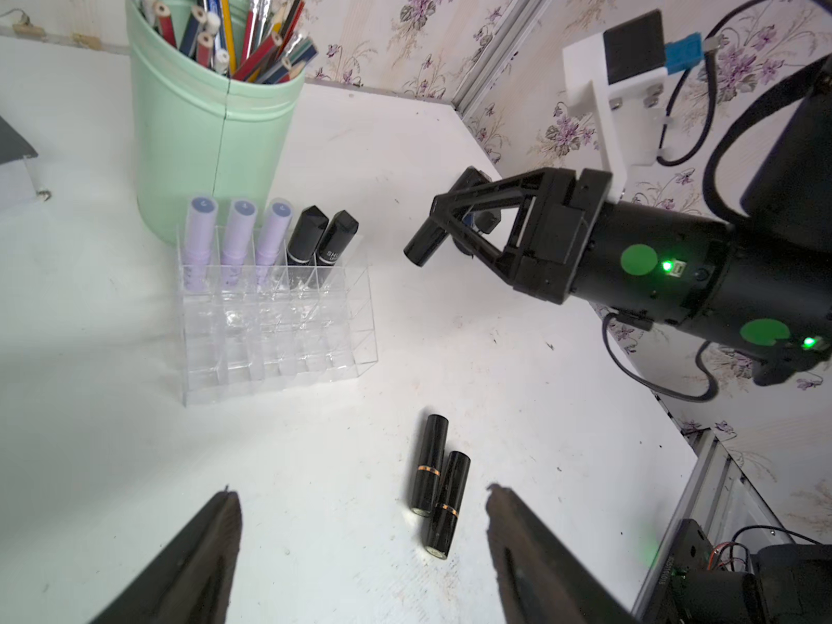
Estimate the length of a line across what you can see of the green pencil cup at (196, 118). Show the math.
True size ≈ 10.2 cm
Endpoints: (134, 123), (292, 112)
Apparent size = √((292 - 134)² + (123 - 112)²) = 158 px
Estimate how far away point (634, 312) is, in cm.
18.9
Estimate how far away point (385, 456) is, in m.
0.300
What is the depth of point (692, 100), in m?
0.518
